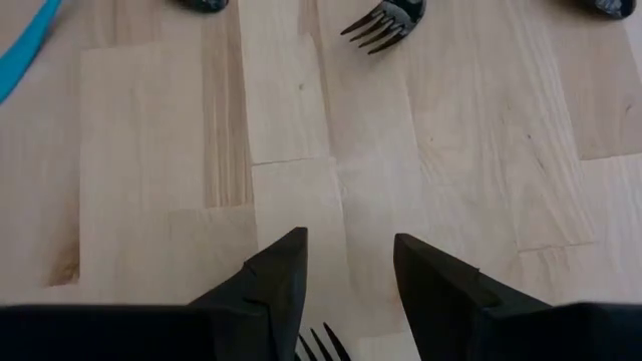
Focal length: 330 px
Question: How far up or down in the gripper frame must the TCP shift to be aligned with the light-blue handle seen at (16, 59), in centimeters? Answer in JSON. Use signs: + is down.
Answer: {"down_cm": -5.6}

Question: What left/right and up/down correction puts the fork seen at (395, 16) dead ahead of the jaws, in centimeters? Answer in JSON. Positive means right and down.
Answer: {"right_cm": 3.1, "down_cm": -7.9}

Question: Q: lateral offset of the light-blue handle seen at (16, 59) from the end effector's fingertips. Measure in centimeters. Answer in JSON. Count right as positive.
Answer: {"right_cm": -18.3}

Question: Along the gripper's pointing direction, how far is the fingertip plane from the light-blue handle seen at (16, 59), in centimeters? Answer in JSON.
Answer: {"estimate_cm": 9.8}

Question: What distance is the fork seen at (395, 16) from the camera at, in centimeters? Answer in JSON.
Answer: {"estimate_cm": 18.7}

